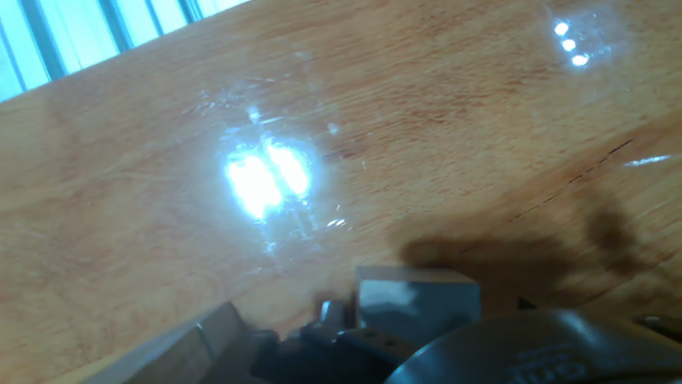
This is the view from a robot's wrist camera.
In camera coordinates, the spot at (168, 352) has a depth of 181 millimeters.
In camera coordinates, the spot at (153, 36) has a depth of 299 millimeters.
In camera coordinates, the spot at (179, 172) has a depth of 294 millimeters.
